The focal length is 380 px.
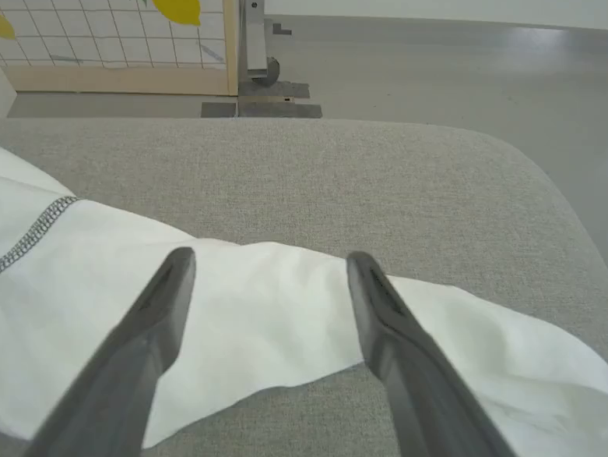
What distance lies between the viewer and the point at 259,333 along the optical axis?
0.179 meters

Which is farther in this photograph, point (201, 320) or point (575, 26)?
point (575, 26)

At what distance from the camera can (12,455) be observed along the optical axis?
14.2cm

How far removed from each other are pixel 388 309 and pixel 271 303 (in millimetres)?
100

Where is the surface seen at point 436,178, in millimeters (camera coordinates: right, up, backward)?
(91, 35, -277)

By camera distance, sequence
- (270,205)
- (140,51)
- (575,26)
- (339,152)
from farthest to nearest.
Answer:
(575,26) → (140,51) → (339,152) → (270,205)

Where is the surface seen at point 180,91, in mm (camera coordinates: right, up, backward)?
(-255, 284, -764)

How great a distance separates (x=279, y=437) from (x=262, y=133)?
0.198 m

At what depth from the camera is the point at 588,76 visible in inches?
37.18

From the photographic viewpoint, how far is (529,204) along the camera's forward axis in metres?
0.282

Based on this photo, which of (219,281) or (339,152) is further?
(339,152)

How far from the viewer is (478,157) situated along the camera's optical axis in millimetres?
303

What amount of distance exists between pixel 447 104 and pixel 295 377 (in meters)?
0.808

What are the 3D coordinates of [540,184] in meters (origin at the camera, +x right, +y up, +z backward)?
(0.174, 0.032, -0.301)

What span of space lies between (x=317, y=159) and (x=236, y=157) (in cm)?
5.7

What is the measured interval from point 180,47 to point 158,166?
54.6cm

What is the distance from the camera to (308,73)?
0.858m

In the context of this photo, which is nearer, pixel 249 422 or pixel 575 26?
pixel 249 422

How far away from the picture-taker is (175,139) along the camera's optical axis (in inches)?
10.42

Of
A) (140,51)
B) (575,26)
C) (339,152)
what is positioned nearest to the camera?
(339,152)

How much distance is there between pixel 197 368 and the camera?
0.555 feet

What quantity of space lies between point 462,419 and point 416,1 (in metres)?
0.940

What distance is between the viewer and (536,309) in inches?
8.87
